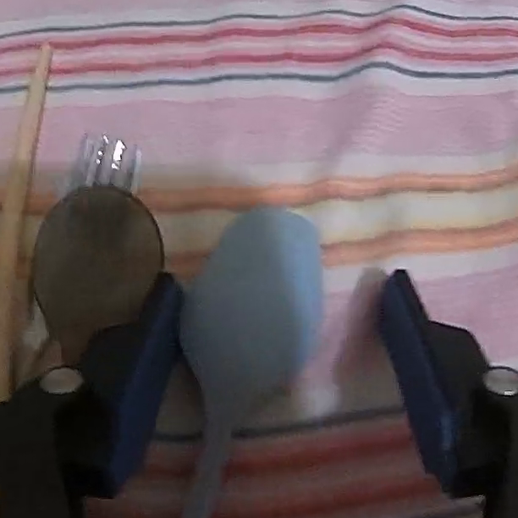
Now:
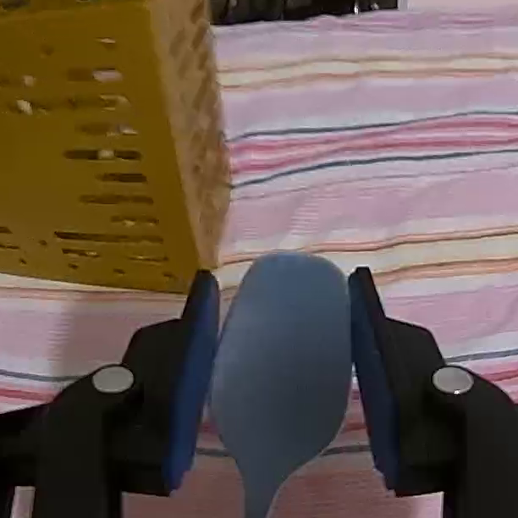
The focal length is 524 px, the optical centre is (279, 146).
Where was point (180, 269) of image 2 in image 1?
out of view
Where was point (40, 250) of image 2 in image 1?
out of view
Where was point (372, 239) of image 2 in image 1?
out of view
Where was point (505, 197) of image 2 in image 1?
out of view
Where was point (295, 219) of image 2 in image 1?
out of view
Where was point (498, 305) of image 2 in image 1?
out of view
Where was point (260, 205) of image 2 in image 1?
out of view
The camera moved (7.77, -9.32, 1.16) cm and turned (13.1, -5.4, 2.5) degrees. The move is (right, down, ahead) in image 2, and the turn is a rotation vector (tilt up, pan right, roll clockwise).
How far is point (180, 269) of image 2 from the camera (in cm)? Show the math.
In image 1: out of view, so can't triangulate
Depth ≈ 20.5 cm
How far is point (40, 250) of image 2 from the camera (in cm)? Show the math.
In image 1: out of view, so can't triangulate
Depth ≈ 20.9 cm
